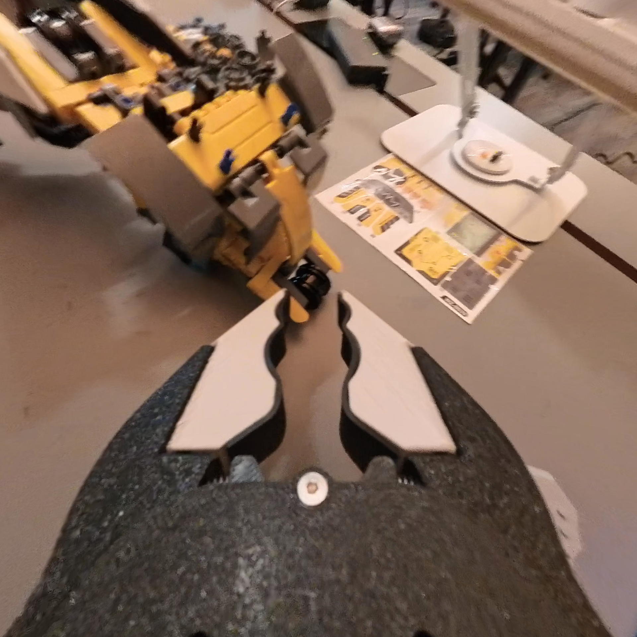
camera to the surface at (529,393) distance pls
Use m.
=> 0.204
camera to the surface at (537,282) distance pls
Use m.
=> 0.256
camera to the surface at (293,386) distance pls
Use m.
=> 0.188
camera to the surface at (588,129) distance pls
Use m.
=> 0.228
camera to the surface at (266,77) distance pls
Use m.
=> 0.133
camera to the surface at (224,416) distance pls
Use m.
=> 0.070
